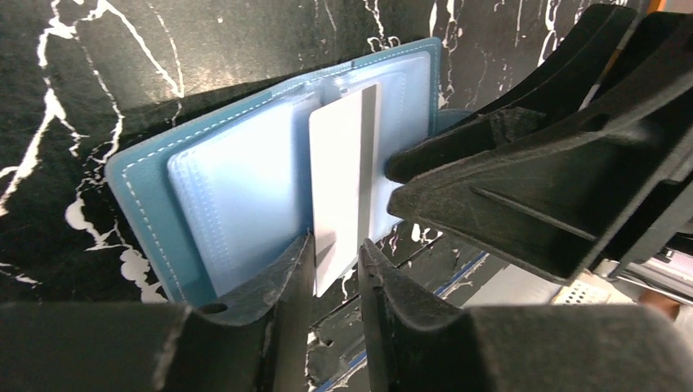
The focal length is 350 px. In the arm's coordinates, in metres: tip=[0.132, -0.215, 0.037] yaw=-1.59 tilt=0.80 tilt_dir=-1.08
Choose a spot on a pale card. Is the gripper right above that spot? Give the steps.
Pale card: at (339, 163)
Going straight down, the gripper lands at: (317, 229)
Gap right in the picture ≈ 0.014 m
Gap up in the picture ≈ 0.027 m
Picture right, in the arm's axes = (cos(yaw), sin(yaw)) = (cos(-1.59), sin(-1.59)) = (-0.019, -1.000)
Picture up, in the arm's axes = (-sin(yaw), cos(yaw)) = (1.000, -0.019)
Move = gap right × picture right + gap up × picture up = 0.014 × (-0.019, -1.000) + 0.027 × (1.000, -0.019) = (0.027, -0.015) m
New position = tip + move = (0.132, -0.215) + (0.027, -0.015) = (0.159, -0.230) m
Length of the move = √(0.027² + (-0.015)²) = 0.031 m
Lined up (within 0.02 m)? 0.031 ≥ 0.02, so no
